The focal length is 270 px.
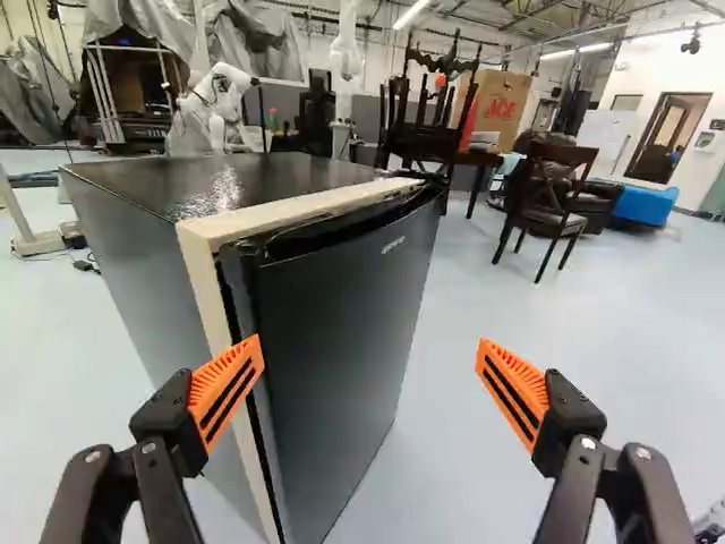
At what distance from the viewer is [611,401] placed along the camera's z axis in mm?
1111

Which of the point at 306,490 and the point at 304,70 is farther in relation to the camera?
the point at 304,70

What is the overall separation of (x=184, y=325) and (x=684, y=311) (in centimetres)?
281.9

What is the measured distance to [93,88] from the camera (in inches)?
134.85

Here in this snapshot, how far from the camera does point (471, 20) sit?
533.4 centimetres

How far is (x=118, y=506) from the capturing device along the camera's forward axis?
7.5 centimetres

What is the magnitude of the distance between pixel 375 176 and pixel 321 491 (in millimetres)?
624

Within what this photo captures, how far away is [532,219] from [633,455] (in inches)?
86.16

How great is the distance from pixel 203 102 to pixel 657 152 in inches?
269.85

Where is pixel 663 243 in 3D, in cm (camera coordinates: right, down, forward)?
(337.6, -45.9, 308.2)

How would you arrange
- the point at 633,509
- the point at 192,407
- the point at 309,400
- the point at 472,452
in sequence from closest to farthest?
1. the point at 633,509
2. the point at 192,407
3. the point at 309,400
4. the point at 472,452

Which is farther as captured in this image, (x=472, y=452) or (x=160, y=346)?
(x=472, y=452)

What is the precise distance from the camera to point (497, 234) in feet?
9.35

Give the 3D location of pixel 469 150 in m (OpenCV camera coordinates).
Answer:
(0.839, -1.159, 2.369)

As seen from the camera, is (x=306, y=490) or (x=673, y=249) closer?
(x=306, y=490)

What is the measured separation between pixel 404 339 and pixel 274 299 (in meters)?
0.48

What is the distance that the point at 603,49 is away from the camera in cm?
504.7

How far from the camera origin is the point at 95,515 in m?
0.06

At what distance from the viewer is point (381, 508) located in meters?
0.74

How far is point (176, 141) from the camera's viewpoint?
2.63 meters

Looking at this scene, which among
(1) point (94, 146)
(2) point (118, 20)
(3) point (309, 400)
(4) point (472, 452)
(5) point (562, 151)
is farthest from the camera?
(1) point (94, 146)

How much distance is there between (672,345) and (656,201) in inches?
101.47

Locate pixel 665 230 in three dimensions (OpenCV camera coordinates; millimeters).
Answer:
(3998, -710, 3616)
